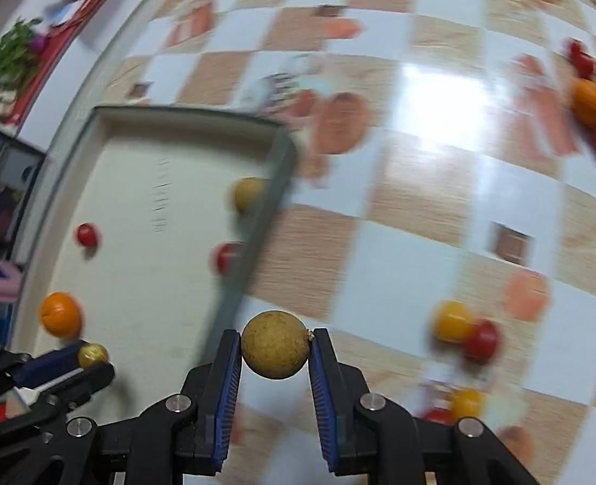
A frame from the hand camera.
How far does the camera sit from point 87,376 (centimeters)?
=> I'd say 15.7 cm.
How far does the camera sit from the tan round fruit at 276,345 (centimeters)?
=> I'd say 10.6 cm.
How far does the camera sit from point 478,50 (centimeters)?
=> I'd say 20.0 cm.
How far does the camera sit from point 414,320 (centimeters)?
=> I'd say 17.4 cm.
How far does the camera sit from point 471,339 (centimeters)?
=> I'd say 15.0 cm.
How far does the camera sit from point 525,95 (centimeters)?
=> I'd say 18.2 cm.
